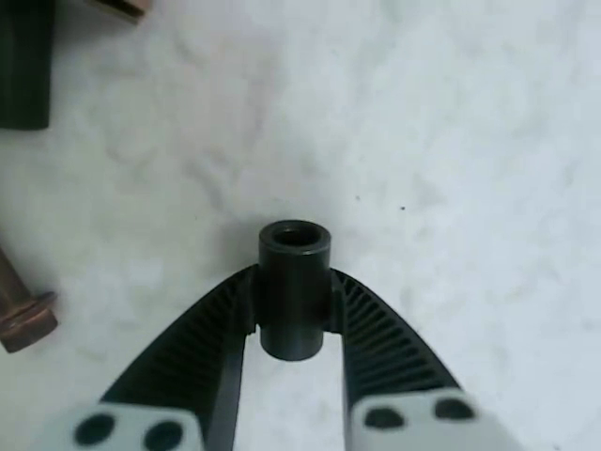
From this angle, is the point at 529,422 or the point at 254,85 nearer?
the point at 254,85

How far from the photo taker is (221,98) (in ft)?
0.367

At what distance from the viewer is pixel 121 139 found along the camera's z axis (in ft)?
0.374

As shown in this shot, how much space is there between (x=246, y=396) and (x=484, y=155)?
0.342ft

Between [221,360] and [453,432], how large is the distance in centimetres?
4.7

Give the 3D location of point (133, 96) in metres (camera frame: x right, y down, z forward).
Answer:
(-0.046, -0.034, 0.111)

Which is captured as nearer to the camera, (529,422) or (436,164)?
(436,164)

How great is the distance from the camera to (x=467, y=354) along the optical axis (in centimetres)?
13.7

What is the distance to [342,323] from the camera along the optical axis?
0.105 m

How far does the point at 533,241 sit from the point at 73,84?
0.135 m

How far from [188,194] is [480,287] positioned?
9.1cm

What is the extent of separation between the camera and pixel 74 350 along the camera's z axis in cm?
13.2

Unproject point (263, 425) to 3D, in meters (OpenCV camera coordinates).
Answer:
(-0.015, 0.067, 0.143)

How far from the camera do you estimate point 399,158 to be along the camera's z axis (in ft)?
0.386

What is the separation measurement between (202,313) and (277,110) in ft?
0.183

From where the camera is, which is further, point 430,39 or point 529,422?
point 529,422

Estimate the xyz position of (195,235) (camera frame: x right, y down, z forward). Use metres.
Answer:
(-0.033, 0.003, 0.123)

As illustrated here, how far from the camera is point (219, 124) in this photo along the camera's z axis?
11.4 centimetres

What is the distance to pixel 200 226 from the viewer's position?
0.122 metres

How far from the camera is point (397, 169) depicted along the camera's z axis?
0.389 ft

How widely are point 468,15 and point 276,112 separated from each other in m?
0.054
